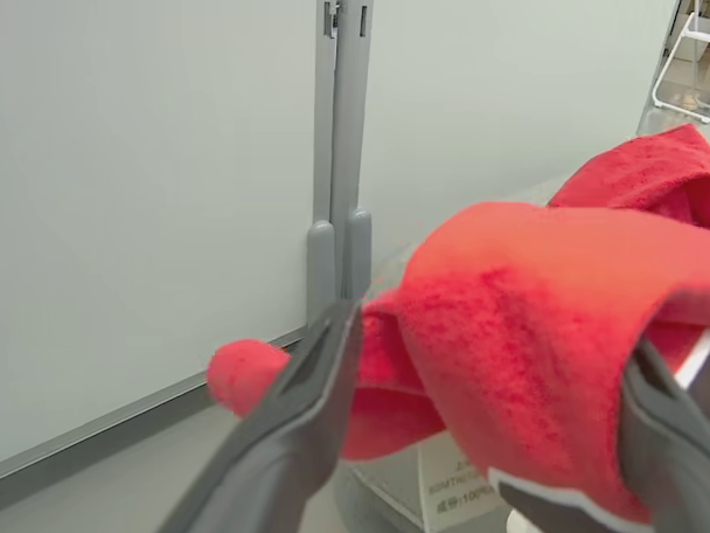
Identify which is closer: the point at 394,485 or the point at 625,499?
the point at 625,499

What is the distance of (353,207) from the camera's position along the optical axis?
0.811 meters

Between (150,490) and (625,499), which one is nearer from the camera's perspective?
(625,499)

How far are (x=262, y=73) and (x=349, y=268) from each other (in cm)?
30.3

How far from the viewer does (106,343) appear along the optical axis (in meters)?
0.639

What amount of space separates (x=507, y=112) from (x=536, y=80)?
93 millimetres

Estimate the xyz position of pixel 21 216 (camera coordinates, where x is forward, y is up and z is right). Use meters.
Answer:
(0.535, 0.042, -0.278)

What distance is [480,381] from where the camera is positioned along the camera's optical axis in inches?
3.92

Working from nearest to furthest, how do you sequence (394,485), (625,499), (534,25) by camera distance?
(625,499)
(394,485)
(534,25)

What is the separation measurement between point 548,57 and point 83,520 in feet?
3.168

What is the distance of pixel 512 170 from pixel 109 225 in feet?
2.375

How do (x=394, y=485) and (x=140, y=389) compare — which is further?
(x=140, y=389)

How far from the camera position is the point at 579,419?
89 mm

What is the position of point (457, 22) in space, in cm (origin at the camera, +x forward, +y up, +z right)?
(80.1, 34.3, 14.5)

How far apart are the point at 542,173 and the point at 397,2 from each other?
0.557m

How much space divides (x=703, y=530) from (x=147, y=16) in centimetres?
58.2

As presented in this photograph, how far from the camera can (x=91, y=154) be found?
55.5 centimetres

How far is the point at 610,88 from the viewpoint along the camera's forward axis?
1205 mm

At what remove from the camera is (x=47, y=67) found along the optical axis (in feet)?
1.654

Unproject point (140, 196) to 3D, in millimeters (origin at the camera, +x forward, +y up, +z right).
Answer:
(602, 67, -204)

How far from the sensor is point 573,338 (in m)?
0.090

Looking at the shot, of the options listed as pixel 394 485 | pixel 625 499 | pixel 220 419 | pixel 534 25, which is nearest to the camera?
pixel 625 499

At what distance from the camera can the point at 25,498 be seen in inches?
26.13
